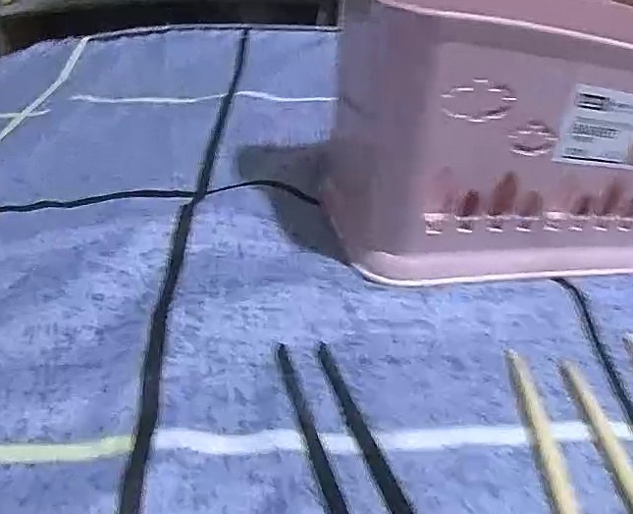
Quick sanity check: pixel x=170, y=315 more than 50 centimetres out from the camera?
no
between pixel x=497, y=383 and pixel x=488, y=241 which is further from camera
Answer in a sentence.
Pixel x=488, y=241 is the more distant one.
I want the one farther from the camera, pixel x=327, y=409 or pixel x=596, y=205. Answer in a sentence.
Pixel x=596, y=205 is deeper.
